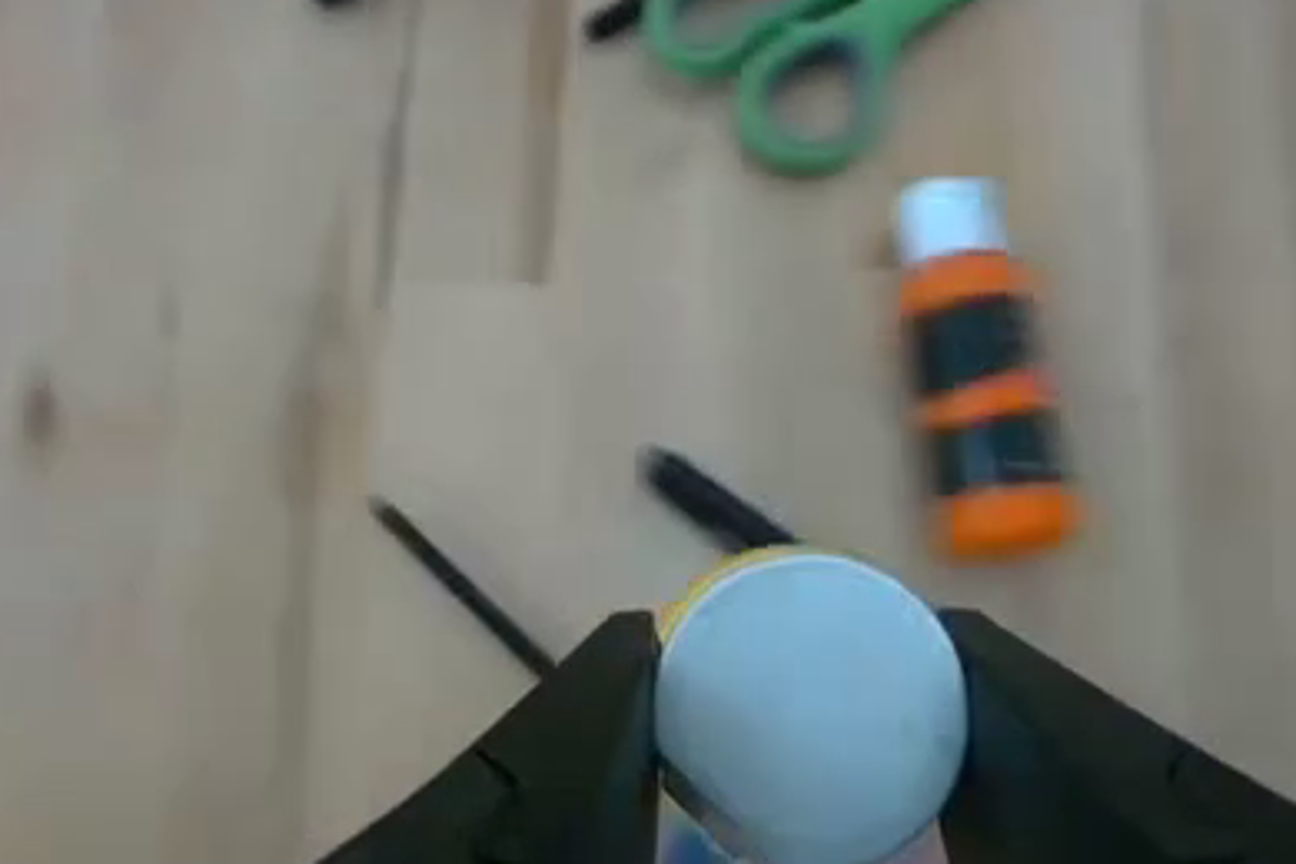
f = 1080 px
what length is the orange bottle at (988, 417)
Options: 10 cm | 1 cm | 5 cm | 2 cm
10 cm
2 cm of clearance, enough for the orange bottle at (988, 417)?
Options: Yes | No
No
What depth does the camera see the cap at (948, 207) at?
Options: 8 cm | 15 cm | 28 cm | 4 cm
28 cm
How far from the camera would you say the orange bottle at (988, 417) is?
Options: 27 cm | 37 cm
27 cm
